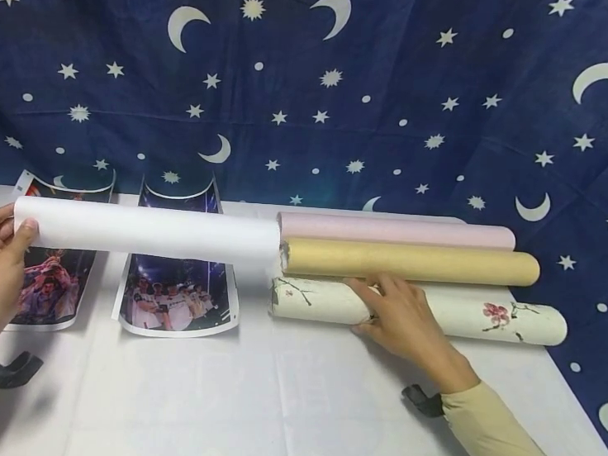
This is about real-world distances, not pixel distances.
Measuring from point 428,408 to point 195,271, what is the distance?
377 mm

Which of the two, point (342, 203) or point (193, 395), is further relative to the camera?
point (342, 203)

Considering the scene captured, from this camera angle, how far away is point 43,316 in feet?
1.68

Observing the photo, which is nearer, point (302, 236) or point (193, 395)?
point (193, 395)

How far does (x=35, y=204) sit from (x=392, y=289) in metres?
0.49

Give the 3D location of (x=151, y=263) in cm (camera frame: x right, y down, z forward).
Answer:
(-24.7, 6.7, 60.3)

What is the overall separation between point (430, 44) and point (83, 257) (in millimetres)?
652

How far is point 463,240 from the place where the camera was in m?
0.73

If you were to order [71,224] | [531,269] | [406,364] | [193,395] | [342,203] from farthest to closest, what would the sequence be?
[342,203], [531,269], [406,364], [193,395], [71,224]

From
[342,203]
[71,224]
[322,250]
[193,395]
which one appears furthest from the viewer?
[342,203]

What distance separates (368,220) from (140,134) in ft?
1.44

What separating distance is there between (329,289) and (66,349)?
15.09 inches

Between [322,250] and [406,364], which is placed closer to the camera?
[406,364]

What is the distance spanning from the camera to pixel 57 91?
0.53 meters

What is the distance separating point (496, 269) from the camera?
0.71 metres

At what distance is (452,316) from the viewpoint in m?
0.64

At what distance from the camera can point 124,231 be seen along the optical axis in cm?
49.7

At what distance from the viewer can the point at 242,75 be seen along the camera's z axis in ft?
1.95

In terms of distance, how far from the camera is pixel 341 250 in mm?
659

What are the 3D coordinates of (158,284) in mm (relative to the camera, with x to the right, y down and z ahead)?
(-231, 102, 594)

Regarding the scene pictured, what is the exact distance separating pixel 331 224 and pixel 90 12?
51.6cm

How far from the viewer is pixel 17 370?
0.36 metres

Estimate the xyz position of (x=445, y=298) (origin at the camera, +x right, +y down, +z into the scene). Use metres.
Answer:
(0.210, 0.118, 0.657)
